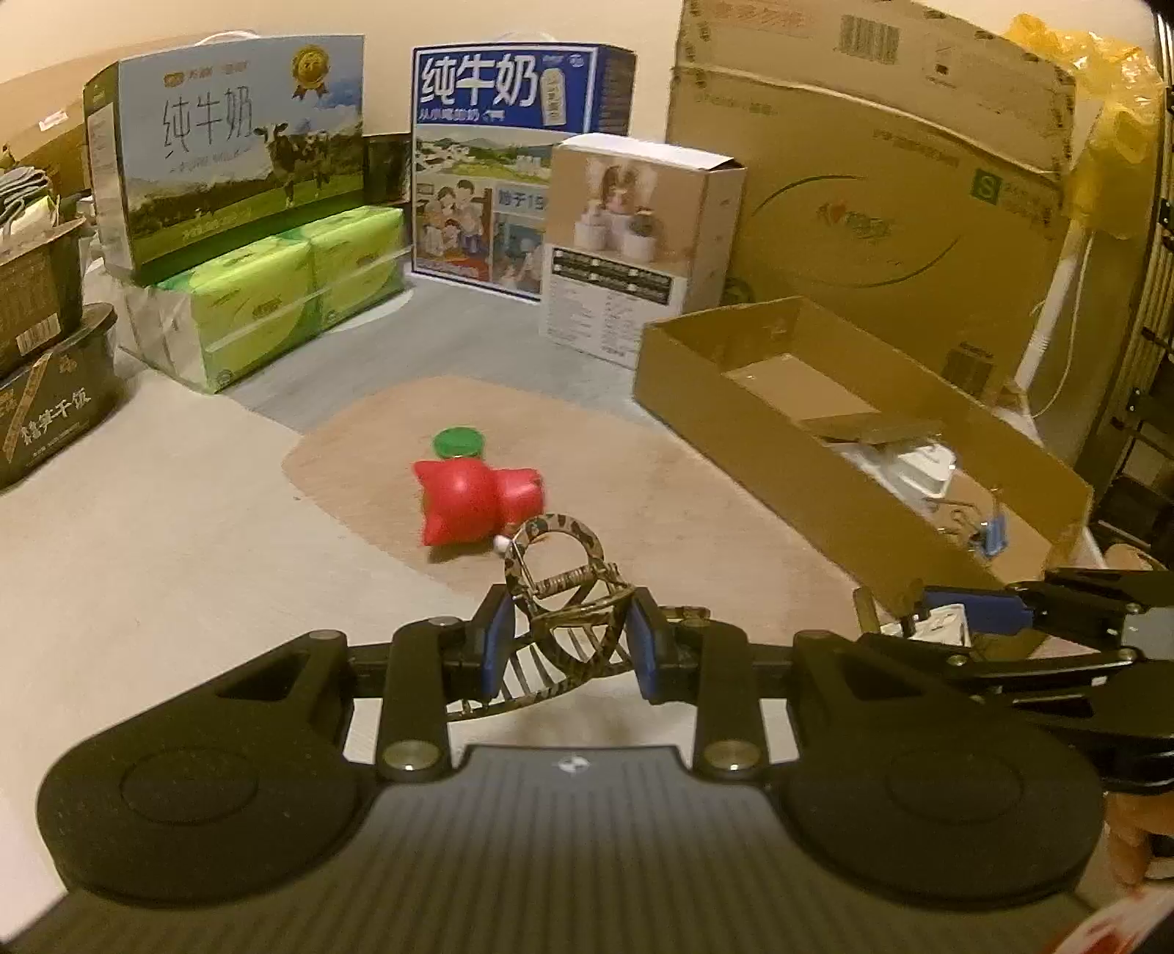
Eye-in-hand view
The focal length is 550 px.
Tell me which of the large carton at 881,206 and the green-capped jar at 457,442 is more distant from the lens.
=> The large carton is the farther one.
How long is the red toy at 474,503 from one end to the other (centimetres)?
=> It comes to about 6.4 cm.
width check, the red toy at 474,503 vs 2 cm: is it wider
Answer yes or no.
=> Yes.
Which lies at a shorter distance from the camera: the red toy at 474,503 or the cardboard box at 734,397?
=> The red toy is closer.
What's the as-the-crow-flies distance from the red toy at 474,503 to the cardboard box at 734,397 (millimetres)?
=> My estimate is 175 mm.
